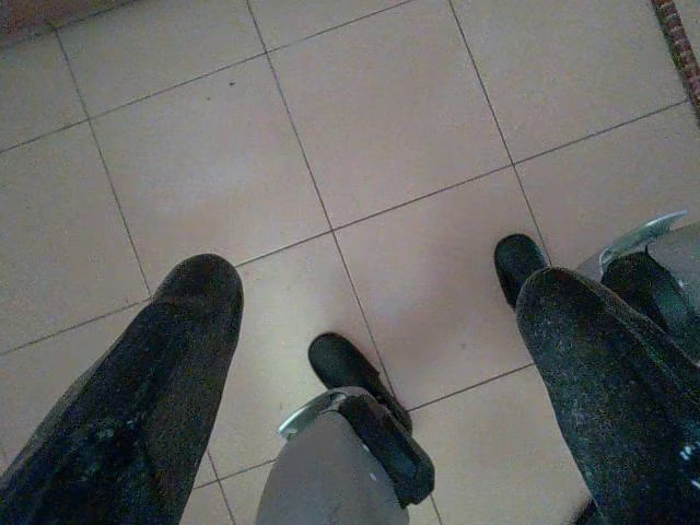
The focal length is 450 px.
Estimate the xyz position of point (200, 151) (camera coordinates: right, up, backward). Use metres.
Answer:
(-0.238, 0.173, -0.682)

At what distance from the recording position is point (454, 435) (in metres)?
0.655

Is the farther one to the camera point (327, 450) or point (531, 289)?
point (327, 450)

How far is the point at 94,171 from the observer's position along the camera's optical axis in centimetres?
68.4

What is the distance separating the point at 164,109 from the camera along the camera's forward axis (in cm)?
68.3

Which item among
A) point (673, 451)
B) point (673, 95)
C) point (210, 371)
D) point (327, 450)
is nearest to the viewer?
point (673, 451)

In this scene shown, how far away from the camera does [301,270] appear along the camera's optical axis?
0.673 meters

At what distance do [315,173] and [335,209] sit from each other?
64 millimetres

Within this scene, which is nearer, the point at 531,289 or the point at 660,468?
the point at 660,468

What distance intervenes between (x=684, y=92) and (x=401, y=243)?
484mm

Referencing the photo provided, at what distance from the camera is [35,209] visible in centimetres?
68.2

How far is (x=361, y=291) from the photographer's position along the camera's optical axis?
26.30 inches

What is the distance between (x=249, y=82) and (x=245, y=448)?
1.850 feet

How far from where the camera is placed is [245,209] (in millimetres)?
682

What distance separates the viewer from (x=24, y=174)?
68.3cm

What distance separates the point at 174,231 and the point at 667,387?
2.312 feet

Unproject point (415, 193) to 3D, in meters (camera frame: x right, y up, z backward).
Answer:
(0.094, 0.107, -0.675)

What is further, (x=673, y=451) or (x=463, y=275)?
(x=463, y=275)

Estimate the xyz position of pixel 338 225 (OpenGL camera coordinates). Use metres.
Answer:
(-0.023, 0.057, -0.678)

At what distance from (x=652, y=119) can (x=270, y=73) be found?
58.7cm

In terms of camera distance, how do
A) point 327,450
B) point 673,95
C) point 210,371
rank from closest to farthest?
point 210,371, point 327,450, point 673,95

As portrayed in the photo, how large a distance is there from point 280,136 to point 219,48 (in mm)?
169

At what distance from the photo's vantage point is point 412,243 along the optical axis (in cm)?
66.9
